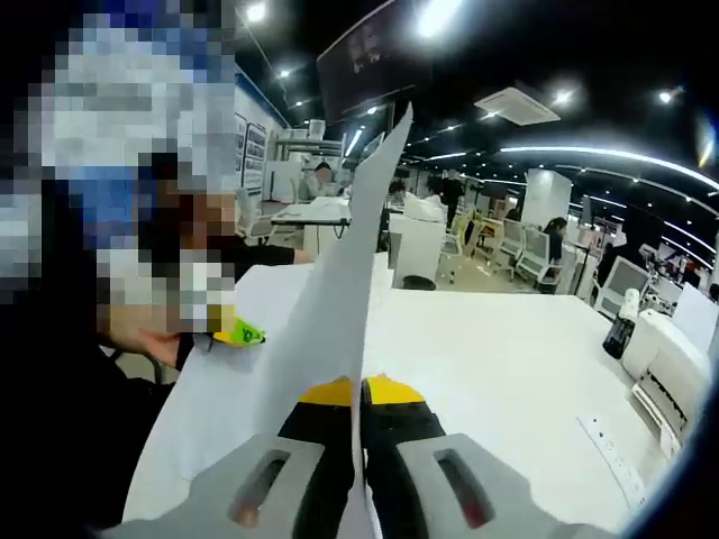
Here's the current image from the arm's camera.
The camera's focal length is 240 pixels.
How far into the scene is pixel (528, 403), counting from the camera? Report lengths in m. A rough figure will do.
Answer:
0.24 m
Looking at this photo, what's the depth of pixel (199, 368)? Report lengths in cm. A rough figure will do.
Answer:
24 cm
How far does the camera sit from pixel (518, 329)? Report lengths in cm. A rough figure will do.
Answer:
44 cm
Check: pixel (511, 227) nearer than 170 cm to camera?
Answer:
no
